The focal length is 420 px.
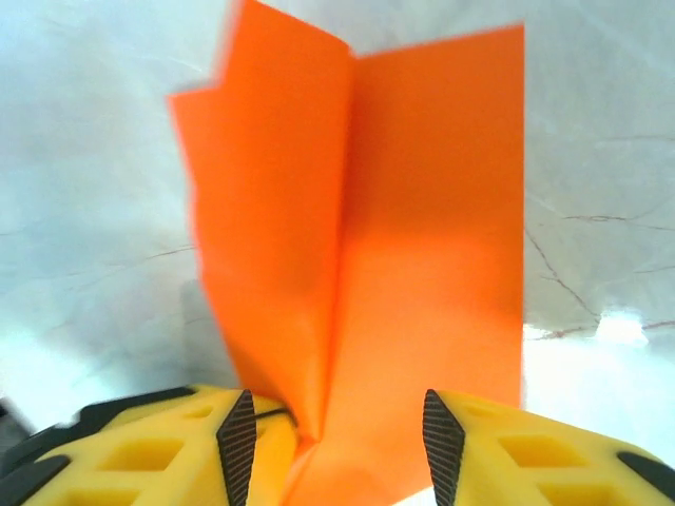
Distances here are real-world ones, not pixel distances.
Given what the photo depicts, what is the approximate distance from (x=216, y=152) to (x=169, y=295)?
6.6cm

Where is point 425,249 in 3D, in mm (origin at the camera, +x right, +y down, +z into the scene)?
(24, -1, 109)

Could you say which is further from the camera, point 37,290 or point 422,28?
point 37,290

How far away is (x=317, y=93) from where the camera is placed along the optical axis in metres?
0.105

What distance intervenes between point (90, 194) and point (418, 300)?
0.129 metres

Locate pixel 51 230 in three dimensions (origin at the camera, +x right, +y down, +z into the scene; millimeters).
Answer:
(-122, -11, 178)

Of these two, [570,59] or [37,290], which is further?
[37,290]

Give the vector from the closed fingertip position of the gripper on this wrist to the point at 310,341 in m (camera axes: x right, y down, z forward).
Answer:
(-0.009, -0.007, 0.040)

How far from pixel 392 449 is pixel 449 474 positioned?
0.072 metres

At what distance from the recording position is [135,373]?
0.635 feet

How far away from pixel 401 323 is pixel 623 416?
0.198ft

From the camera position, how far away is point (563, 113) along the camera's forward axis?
85 mm

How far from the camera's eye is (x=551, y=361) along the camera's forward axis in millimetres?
106

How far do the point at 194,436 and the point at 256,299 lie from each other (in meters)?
0.069

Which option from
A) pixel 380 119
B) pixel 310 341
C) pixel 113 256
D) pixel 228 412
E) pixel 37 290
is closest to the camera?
pixel 228 412

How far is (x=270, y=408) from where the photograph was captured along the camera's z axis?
0.497 feet

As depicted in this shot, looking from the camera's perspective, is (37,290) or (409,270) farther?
(37,290)

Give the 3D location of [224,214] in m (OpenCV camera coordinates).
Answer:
(-0.034, -0.013, 0.132)

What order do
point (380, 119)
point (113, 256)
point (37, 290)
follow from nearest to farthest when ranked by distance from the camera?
point (380, 119), point (113, 256), point (37, 290)

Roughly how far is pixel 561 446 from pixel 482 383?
0.052 metres

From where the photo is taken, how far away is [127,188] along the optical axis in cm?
14.8

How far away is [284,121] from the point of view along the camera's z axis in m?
0.112

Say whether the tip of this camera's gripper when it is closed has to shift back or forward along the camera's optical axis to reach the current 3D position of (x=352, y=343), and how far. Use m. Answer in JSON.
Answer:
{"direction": "forward", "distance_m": 0.037}

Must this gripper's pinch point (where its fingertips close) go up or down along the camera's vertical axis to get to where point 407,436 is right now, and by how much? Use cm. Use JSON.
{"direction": "down", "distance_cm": 2.5}

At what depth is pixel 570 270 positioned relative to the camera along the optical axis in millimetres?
96

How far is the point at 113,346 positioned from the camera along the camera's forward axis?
0.631ft

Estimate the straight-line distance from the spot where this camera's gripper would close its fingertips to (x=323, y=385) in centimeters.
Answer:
4.8
